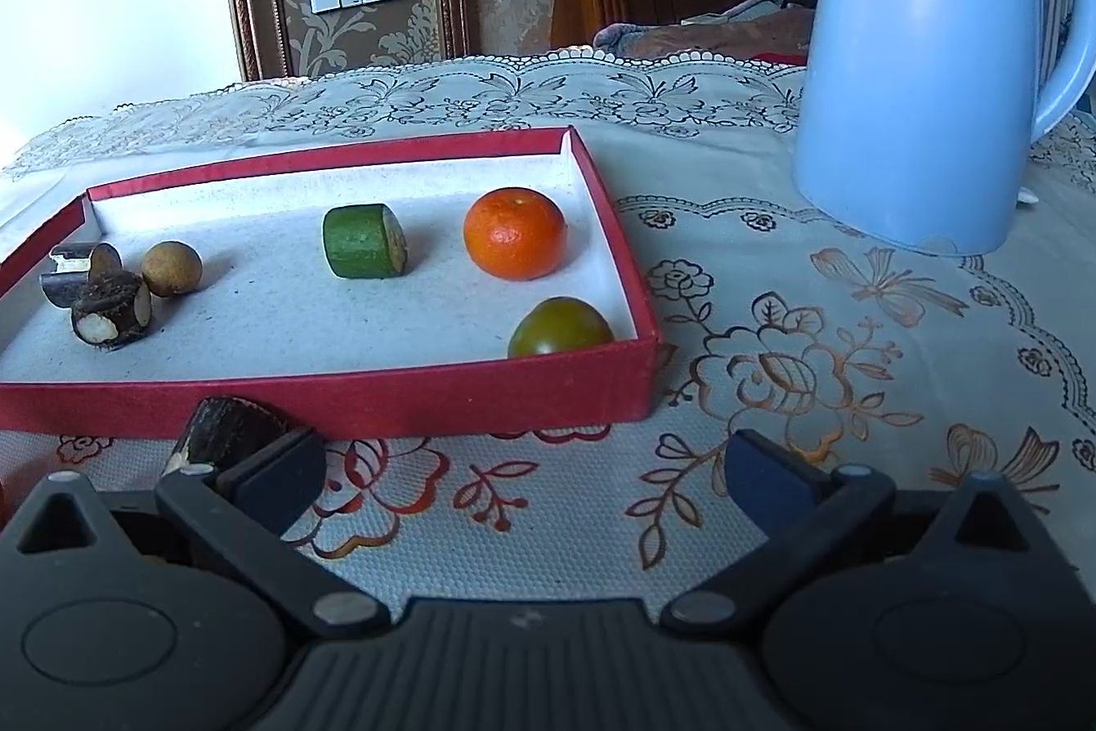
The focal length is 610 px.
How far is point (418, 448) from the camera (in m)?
0.188
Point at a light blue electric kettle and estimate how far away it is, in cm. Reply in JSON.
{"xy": [944, 29], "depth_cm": 22.6}
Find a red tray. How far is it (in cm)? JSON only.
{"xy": [282, 405], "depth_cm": 17.4}
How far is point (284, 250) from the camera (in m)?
0.296
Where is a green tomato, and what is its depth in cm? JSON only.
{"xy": [560, 328], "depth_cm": 18.6}
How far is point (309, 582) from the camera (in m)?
0.060
